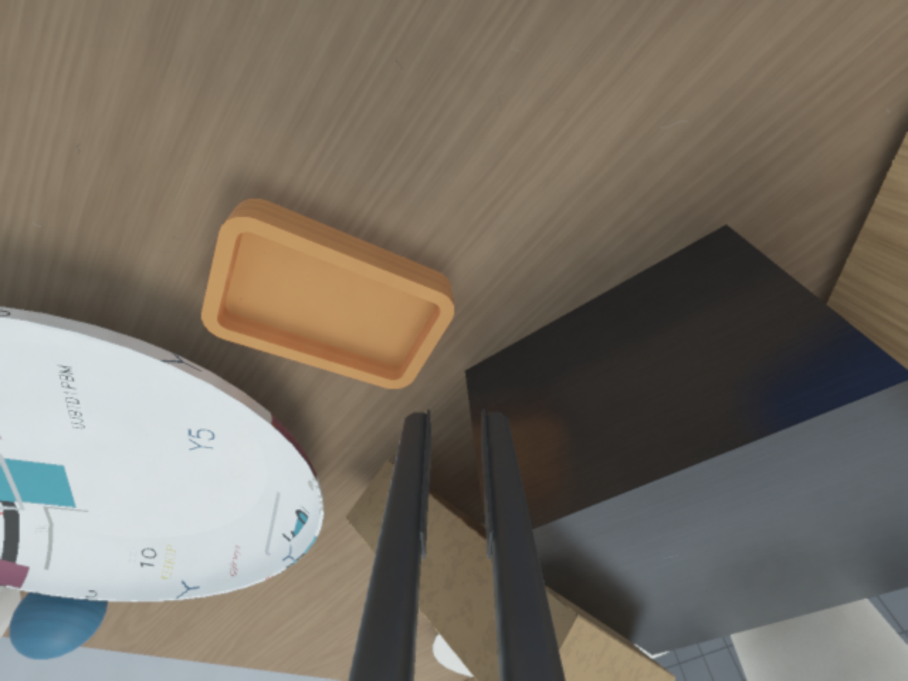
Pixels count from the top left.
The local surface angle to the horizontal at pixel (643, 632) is 0 degrees.
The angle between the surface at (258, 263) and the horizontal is 0 degrees.
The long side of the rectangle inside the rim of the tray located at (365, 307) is 6.1 centimetres.
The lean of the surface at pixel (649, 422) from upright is 0 degrees.
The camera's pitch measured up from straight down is 40 degrees.
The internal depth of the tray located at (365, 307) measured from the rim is 0.8 centimetres.
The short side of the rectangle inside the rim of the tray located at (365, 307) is 3.6 centimetres.
